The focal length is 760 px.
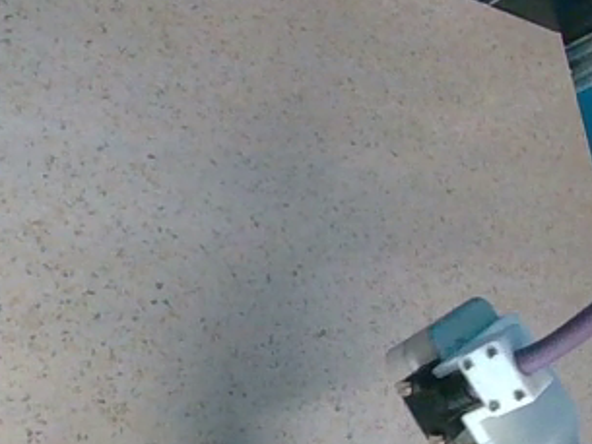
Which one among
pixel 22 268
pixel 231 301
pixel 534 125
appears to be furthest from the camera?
pixel 534 125

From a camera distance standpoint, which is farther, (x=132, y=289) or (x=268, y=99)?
(x=268, y=99)

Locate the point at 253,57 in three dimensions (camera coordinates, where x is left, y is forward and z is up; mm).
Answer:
(26, 474, 100)

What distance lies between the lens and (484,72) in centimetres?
65.1

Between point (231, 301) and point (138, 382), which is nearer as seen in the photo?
point (138, 382)

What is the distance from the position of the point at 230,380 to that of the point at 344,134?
196mm

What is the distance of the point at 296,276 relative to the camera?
1.444ft

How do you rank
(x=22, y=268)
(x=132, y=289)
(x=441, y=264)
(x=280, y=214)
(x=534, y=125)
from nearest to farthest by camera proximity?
(x=22, y=268)
(x=132, y=289)
(x=280, y=214)
(x=441, y=264)
(x=534, y=125)

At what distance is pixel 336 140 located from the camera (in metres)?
0.50

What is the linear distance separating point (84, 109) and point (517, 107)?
417 mm

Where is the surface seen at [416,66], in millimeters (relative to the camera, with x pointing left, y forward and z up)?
(-91, 588, 117)

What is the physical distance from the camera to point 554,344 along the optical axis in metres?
0.22

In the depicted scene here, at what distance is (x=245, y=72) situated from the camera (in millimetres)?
466

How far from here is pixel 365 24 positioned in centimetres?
56.1

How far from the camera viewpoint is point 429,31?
0.62 m

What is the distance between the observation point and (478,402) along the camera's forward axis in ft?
0.72

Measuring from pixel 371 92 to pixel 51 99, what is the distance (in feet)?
0.80

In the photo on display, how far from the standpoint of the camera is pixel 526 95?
0.69 meters

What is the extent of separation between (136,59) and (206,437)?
0.669ft

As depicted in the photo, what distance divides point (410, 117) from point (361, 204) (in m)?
0.10

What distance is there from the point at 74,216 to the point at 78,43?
95 millimetres

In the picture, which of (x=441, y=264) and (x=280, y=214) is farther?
(x=441, y=264)

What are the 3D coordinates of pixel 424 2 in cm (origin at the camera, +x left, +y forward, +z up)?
(-10.2, 62.2, 17.3)
